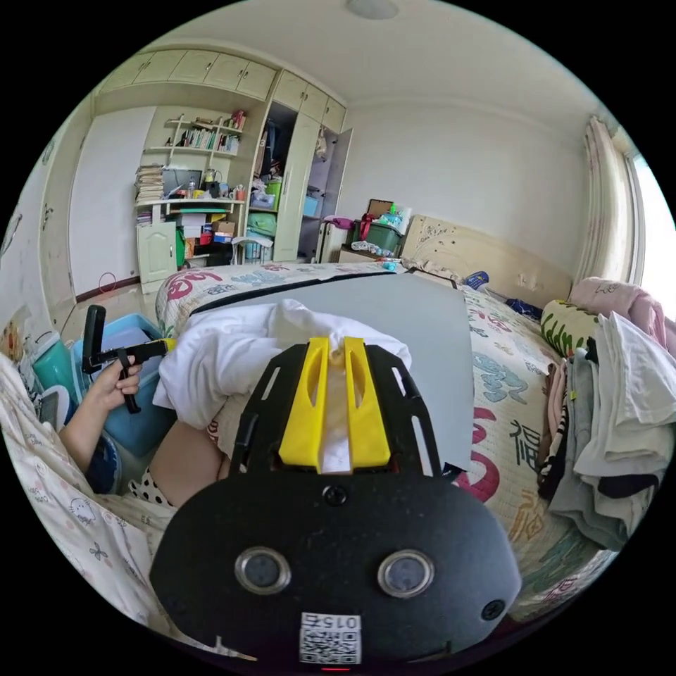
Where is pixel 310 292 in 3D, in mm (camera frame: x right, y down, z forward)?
(-78, -138, 516)

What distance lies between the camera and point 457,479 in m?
0.155

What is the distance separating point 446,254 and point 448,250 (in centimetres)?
5.5

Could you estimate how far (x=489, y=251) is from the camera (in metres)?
1.702

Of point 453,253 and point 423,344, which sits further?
point 453,253

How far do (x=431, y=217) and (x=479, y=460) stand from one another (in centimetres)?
264.6

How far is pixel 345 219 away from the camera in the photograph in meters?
2.274

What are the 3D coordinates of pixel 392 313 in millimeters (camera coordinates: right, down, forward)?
(135, -77, 489)

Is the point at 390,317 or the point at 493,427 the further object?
the point at 390,317

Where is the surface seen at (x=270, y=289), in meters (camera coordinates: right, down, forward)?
(-0.189, -0.151, 0.514)

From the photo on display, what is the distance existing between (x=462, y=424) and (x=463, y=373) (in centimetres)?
13.2

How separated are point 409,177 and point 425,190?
287mm

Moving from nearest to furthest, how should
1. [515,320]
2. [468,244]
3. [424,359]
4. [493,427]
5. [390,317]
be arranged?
[493,427]
[424,359]
[390,317]
[515,320]
[468,244]

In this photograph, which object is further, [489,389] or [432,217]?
[432,217]

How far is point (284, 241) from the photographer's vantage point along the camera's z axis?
2.548 metres

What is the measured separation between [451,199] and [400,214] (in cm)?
67.9

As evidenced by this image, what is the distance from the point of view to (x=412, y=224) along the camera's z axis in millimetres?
2130

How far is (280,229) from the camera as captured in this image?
240.1 centimetres

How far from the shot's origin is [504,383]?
1.054ft

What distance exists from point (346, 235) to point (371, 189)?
809 millimetres

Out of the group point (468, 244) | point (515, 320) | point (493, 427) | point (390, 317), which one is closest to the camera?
point (493, 427)

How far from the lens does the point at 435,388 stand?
0.867ft

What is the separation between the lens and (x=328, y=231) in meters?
2.349
